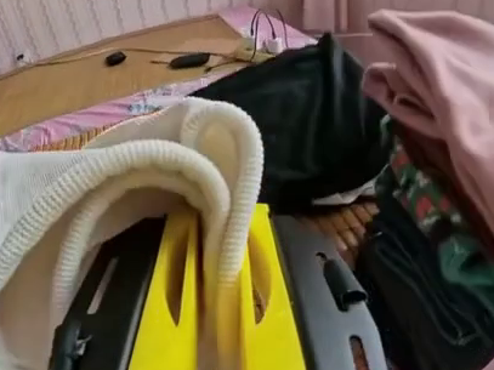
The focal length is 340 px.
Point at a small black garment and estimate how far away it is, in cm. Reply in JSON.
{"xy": [321, 134], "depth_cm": 50.3}
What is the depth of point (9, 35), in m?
1.523
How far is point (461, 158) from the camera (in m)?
0.213
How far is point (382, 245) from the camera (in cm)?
42.7
